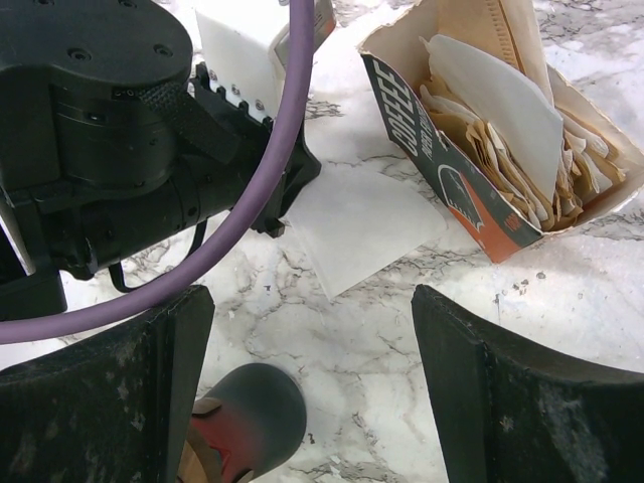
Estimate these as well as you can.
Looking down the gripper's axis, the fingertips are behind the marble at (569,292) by 74 mm.
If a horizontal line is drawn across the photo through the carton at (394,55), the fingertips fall below it.
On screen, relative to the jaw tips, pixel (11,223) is higher.
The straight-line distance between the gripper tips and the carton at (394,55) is 153 mm.
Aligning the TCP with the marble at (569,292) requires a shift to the right.
